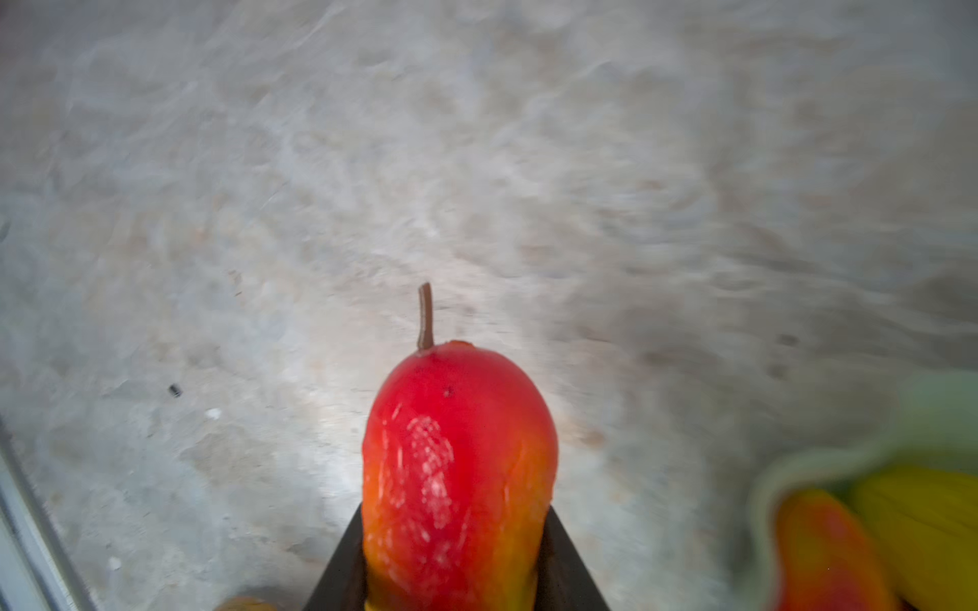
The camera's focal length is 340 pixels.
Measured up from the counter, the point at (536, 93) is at 0.000 meters.
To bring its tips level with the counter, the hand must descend 0.116 meters.
